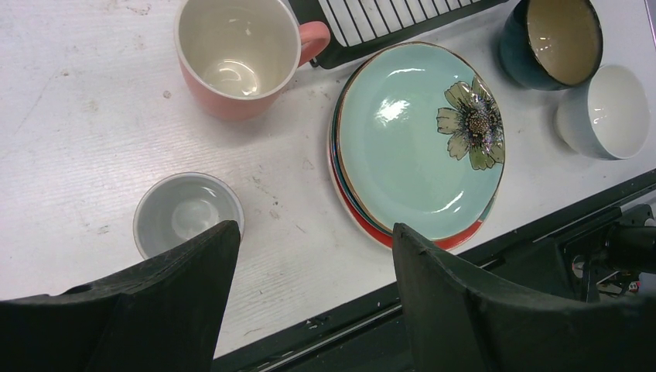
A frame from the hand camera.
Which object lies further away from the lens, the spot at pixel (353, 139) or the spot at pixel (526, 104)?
The spot at pixel (526, 104)
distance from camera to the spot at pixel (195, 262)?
Approximately 4.0 in
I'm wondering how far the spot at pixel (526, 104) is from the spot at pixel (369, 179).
Approximately 10.4 in
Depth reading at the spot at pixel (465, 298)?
Approximately 2.8 in
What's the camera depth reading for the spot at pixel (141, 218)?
Approximately 8.4 in
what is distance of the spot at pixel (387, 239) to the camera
Approximately 12.9 in
